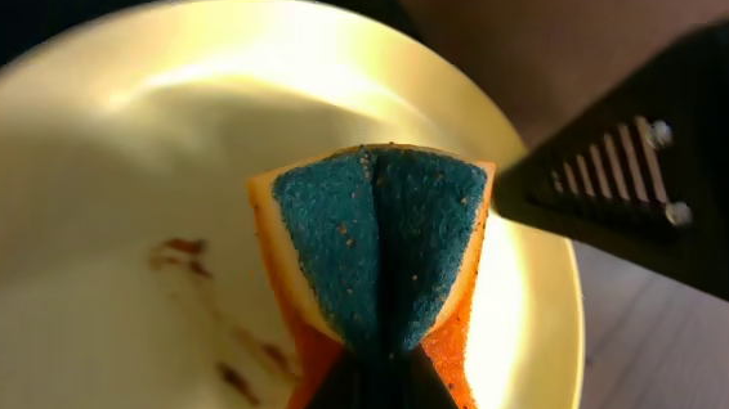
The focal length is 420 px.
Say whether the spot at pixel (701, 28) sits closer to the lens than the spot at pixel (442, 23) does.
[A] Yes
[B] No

[A] Yes

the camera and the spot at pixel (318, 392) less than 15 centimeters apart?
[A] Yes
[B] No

[A] Yes

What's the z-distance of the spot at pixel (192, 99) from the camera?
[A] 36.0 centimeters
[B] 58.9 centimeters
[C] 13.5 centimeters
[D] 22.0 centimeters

[C] 13.5 centimeters

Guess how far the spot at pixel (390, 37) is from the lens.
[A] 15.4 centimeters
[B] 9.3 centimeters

[A] 15.4 centimeters

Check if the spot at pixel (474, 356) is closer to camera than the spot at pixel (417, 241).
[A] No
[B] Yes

[A] No

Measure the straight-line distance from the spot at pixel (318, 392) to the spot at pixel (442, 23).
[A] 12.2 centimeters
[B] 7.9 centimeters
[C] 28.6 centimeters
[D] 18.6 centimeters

[D] 18.6 centimeters

